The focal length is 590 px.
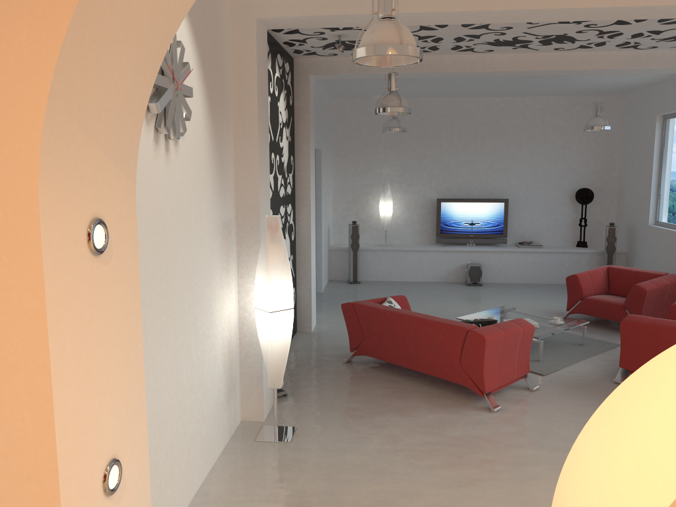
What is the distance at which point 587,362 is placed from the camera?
21.4 ft

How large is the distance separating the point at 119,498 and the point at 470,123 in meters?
10.6

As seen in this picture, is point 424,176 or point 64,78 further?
point 424,176

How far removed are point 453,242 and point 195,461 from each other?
27.4 ft

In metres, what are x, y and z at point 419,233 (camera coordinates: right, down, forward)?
(1.63, -0.40, 11.72)

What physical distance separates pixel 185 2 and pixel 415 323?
14.2 feet

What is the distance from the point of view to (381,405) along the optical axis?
5.35 meters

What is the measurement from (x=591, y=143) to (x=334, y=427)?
867cm

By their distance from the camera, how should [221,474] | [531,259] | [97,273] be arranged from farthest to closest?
[531,259]
[221,474]
[97,273]

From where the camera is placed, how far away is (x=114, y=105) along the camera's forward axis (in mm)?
1591

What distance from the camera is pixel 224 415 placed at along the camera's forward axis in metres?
4.53

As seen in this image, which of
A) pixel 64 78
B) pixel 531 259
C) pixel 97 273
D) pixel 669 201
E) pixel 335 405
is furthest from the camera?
pixel 531 259

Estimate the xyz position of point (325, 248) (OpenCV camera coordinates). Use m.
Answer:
(-0.24, -0.09, 10.69)

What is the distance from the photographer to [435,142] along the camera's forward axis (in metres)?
11.4

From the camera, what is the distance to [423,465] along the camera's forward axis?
167 inches

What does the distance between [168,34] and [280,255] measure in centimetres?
286

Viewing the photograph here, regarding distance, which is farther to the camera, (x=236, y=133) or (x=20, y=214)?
(x=236, y=133)

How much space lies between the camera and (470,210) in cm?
1131

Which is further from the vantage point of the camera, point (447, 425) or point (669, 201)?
point (669, 201)

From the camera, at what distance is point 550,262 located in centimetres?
1095

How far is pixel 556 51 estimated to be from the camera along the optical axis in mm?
6860

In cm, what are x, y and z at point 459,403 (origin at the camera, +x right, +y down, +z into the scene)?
(112, 138, 539)

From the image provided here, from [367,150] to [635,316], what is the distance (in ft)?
22.3
